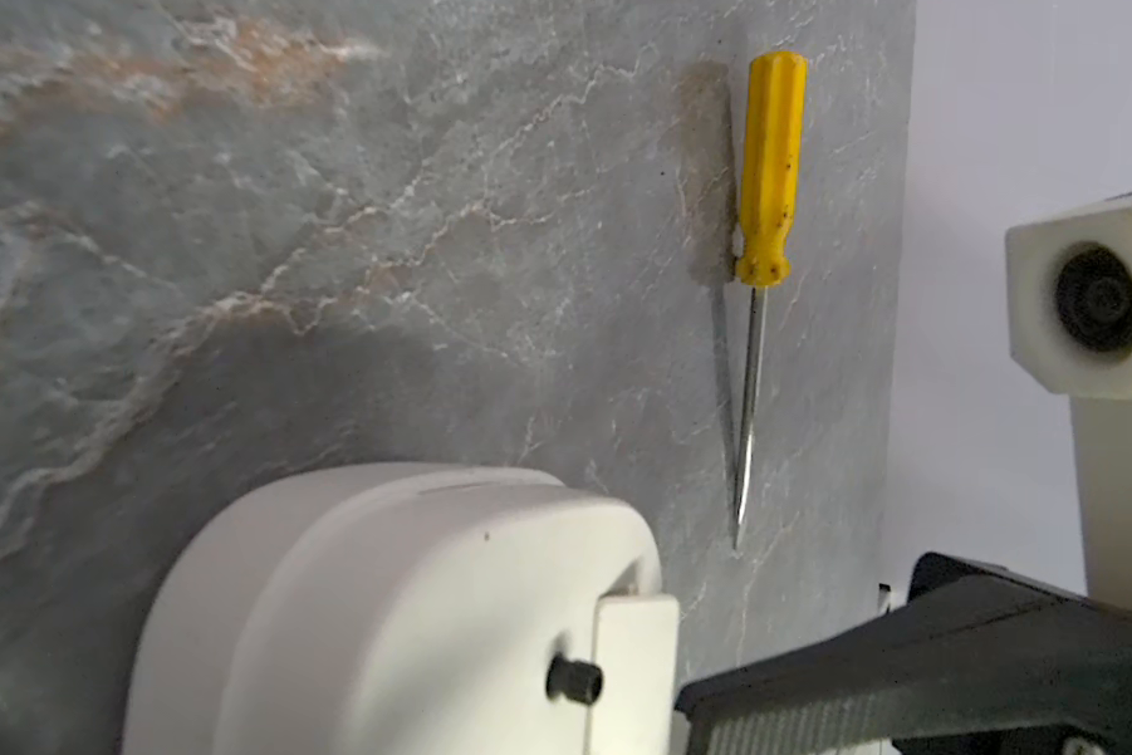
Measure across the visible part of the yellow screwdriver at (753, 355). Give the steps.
Real span ≈ 16.1 cm
Opposite edges: (737, 549), (780, 51)
Apparent span = √((780 − 737)² + (549 − 51)²) = 500 px
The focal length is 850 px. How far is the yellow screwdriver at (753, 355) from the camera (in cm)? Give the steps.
Distance from the camera = focal length × real span ÷ apparent span = 850 × 16.1 ÷ 500 = 27.4 cm
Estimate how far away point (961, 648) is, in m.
0.132
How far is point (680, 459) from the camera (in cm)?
26.5
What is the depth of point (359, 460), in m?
0.144
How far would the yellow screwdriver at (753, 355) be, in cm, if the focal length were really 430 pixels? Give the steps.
Distance from the camera = focal length × real span ÷ apparent span = 430 × 16.1 ÷ 500 = 13.8 cm
